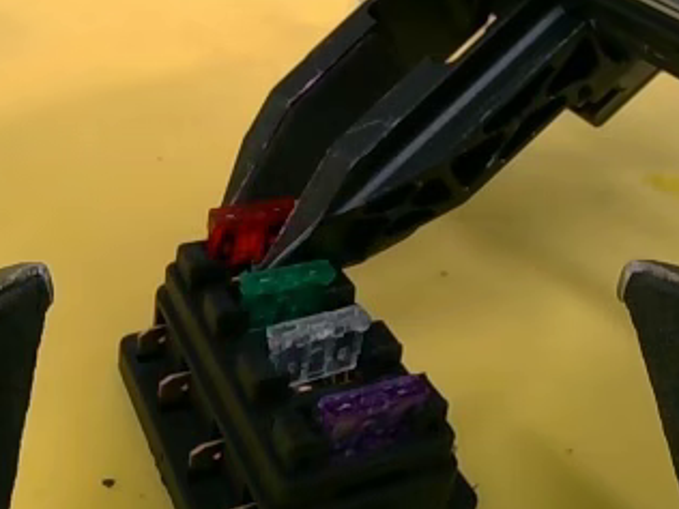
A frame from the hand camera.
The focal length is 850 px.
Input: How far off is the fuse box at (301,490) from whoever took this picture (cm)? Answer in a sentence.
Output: The range from the camera to the fuse box at (301,490) is 13.5 cm.
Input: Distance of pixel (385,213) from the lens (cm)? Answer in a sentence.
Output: The camera sees pixel (385,213) at a depth of 16.3 cm.
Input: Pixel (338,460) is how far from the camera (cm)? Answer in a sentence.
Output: Looking through the camera, pixel (338,460) is about 13.7 cm away.
